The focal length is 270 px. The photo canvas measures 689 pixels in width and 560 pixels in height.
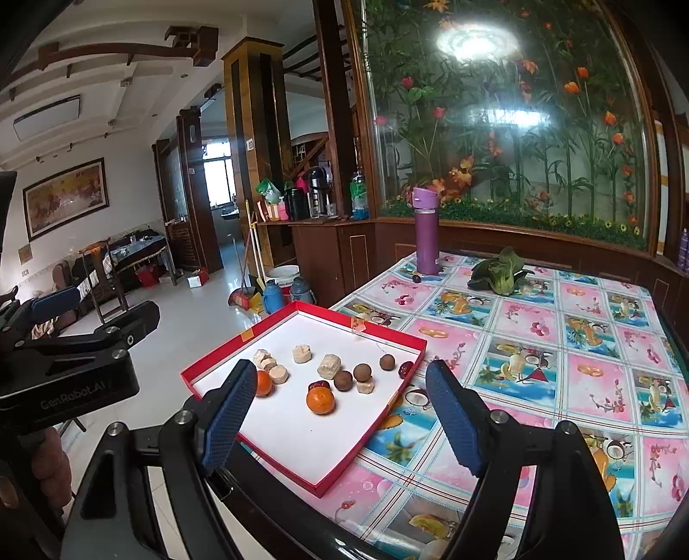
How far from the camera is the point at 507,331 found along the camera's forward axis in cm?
39.5

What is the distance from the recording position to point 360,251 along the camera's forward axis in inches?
67.71

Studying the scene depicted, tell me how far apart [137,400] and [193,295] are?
1.74m

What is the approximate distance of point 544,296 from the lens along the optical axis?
481 millimetres

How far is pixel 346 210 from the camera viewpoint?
1734 millimetres

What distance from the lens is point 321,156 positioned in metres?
2.03

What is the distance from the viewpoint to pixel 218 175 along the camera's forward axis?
4773mm

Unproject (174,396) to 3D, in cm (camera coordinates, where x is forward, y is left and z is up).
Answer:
(129.3, 102.0, -63.8)

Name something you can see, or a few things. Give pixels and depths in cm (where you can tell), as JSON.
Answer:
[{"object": "red tray", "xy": [301, 476]}, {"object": "table", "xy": [560, 344], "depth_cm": 33.0}, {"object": "purple bottle", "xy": [426, 233], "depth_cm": 63.1}, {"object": "leafy green vegetable", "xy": [500, 269], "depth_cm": 49.1}]

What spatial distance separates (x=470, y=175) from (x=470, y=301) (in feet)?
3.44

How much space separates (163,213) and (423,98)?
4.71 meters

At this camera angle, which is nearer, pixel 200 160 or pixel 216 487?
pixel 216 487

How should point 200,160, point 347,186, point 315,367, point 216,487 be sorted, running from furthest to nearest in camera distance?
1. point 200,160
2. point 347,186
3. point 315,367
4. point 216,487

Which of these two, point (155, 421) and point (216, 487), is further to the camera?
point (155, 421)

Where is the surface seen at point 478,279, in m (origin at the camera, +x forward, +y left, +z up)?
(0.534, -0.305, 0.027)

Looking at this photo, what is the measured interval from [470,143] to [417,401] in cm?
140.7

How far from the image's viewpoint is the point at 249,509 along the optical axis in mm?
183

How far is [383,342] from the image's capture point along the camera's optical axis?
1.356 feet
